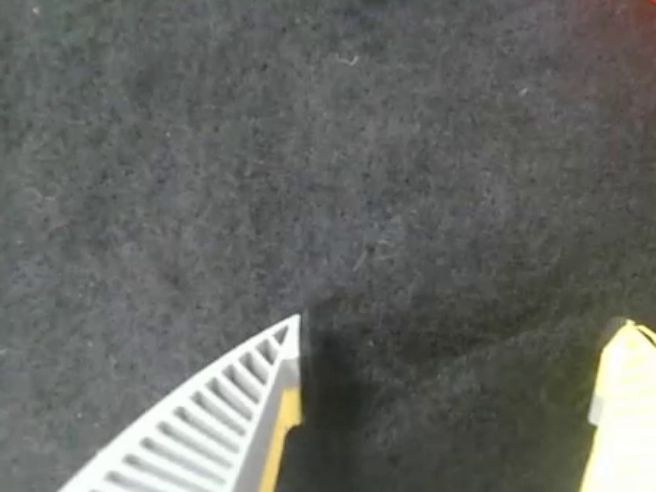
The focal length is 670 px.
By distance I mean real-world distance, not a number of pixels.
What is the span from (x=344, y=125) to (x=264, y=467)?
0.06m

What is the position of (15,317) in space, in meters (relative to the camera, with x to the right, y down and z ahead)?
(-0.060, 0.014, 0.131)

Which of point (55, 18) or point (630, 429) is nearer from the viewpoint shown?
point (630, 429)

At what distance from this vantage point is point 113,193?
0.424 feet

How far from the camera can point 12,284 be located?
130 mm

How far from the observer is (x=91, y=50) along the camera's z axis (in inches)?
5.05

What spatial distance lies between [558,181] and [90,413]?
0.325 ft

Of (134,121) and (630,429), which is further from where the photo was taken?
(134,121)

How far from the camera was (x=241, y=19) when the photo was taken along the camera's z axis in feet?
0.41

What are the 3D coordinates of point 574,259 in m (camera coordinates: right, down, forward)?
(0.046, 0.002, 0.123)

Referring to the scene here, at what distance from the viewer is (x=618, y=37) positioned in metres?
0.12

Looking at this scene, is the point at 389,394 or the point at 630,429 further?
the point at 389,394

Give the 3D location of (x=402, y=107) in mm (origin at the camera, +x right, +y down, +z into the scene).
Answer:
(14, -26, 124)

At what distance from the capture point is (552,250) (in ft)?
0.41

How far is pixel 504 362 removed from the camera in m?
0.12

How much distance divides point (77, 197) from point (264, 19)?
4.9 centimetres

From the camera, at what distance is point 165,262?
0.421ft

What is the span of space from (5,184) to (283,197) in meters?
0.05

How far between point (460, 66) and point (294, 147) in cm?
3.4

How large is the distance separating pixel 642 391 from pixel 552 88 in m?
0.06

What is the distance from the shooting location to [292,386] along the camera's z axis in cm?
11.0
